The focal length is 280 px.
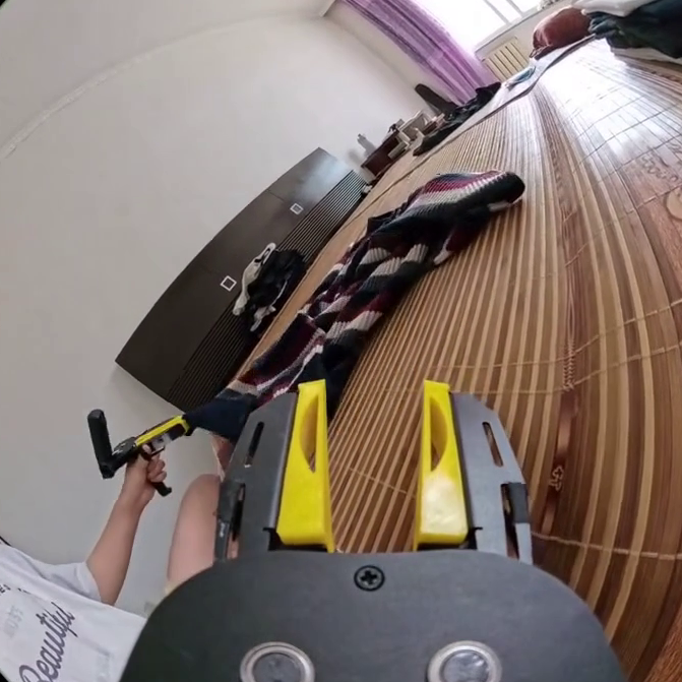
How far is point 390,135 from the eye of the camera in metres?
2.207

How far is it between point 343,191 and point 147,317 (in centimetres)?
182.0

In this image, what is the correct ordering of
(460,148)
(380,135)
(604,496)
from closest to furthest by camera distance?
1. (604,496)
2. (460,148)
3. (380,135)

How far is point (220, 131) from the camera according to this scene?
1.880 metres

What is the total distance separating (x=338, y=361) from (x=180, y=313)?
1.606 meters

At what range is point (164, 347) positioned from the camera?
1.537m

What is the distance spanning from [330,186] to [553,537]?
8.583 feet

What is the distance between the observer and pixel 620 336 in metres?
0.091

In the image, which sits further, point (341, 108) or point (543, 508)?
point (341, 108)

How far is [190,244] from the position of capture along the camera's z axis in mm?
1715

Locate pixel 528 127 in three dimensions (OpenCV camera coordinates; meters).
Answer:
(0.333, -0.405, 0.369)

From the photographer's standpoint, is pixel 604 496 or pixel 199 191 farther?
pixel 199 191

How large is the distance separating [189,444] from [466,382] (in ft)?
5.915

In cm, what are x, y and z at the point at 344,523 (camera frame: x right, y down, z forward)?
(-0.1, 14.3, 19.8)

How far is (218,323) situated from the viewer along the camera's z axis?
168.9cm

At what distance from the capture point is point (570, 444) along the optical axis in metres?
0.097

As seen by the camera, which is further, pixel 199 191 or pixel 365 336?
pixel 199 191

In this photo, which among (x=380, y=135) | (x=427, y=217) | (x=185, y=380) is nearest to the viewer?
(x=427, y=217)

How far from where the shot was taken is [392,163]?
7.376 feet

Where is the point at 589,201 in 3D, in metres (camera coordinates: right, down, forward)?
(0.187, -0.111, 0.150)

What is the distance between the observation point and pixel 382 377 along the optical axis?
0.287 meters

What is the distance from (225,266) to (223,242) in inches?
7.29

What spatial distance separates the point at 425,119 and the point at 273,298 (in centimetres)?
268.7
